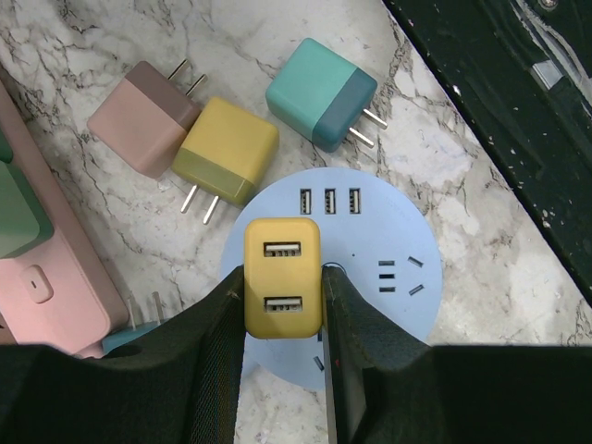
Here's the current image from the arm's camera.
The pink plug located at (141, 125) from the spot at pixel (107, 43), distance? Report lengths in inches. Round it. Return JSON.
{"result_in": 3}
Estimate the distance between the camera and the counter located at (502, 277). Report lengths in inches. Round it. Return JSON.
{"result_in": 9}
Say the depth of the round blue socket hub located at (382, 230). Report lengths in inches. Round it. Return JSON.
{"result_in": 8}
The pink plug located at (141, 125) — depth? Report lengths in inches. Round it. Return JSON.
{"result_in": 8}
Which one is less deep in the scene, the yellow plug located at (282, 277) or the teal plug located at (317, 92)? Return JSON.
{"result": "yellow plug"}
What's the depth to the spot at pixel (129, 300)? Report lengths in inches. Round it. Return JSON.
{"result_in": 9}
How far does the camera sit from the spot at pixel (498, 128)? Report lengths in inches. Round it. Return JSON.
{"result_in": 9}
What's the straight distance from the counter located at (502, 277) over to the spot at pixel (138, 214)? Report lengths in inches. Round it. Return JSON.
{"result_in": 8}
